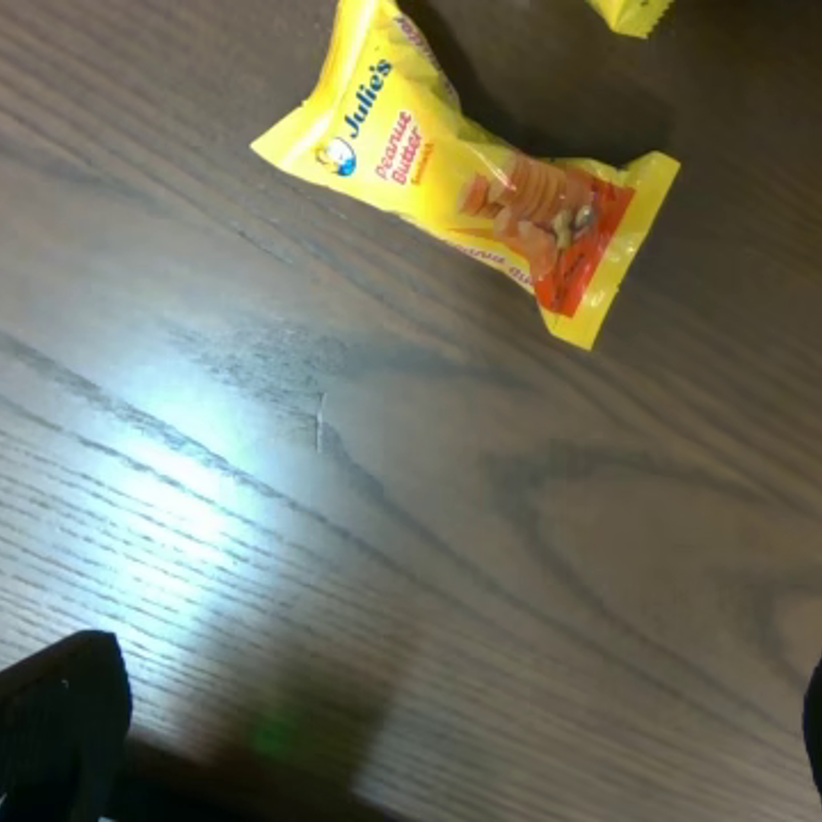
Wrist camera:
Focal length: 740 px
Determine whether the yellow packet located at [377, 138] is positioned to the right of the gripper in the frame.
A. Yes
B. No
B.
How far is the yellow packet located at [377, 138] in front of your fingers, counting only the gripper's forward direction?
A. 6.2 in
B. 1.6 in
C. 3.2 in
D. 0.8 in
A.
